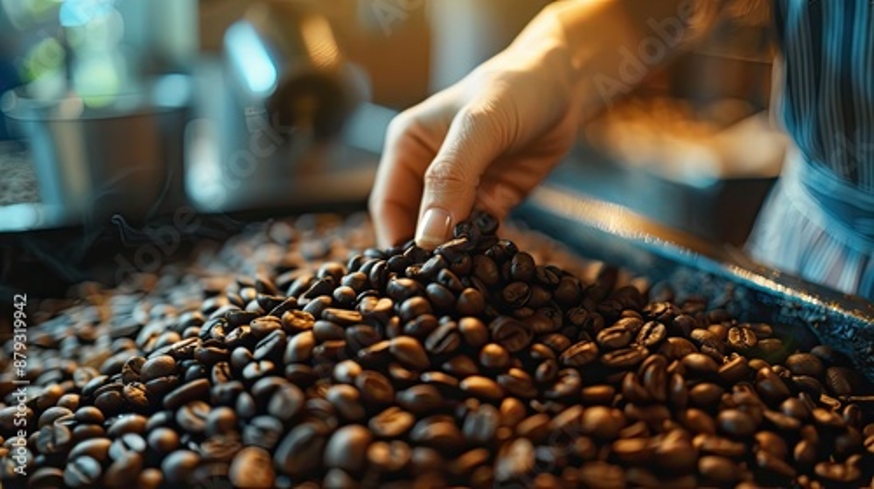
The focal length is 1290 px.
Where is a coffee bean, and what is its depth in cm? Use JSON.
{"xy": [301, 449], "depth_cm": 25.2}
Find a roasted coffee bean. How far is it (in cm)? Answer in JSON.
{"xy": [437, 433], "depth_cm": 25.4}
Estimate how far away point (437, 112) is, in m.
0.36
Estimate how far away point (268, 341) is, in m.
0.28
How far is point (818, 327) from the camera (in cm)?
30.7
